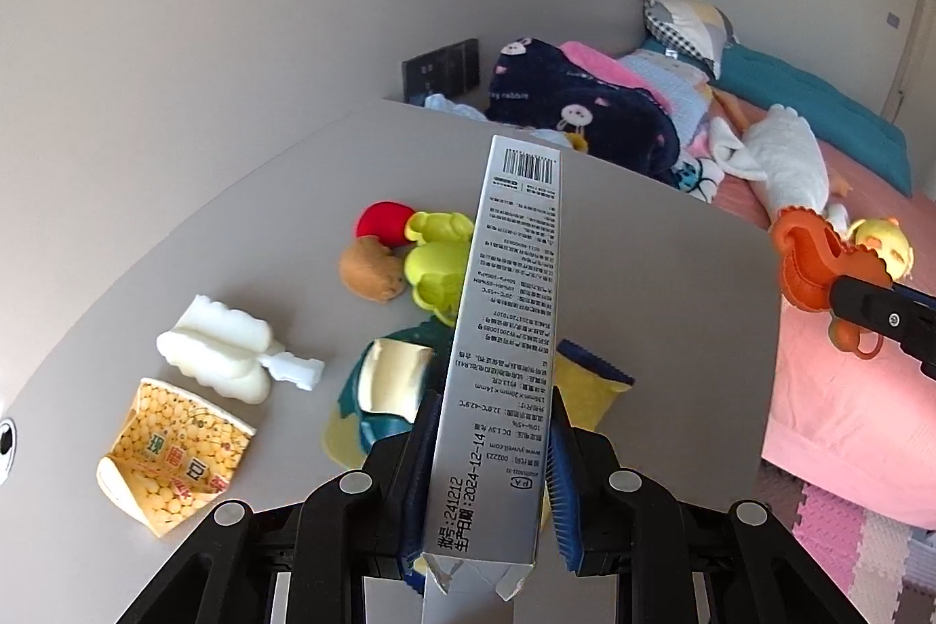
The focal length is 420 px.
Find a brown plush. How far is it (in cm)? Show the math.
Position in the image: (372, 272)
Opposite edges: (353, 292), (391, 252)
Size in the image = √((391 − 353)² + (292 − 252)²) = 55 px
Real size ≈ 3.4 cm
Depth = focal length × real size ÷ size in the image = 420 × 3.4 ÷ 55 = 26.0 cm
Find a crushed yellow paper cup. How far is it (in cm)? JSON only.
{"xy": [176, 452], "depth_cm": 17.2}
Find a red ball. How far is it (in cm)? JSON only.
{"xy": [383, 220], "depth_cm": 28.1}
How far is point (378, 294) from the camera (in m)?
0.25
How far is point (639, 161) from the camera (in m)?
0.52
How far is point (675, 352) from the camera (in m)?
0.25
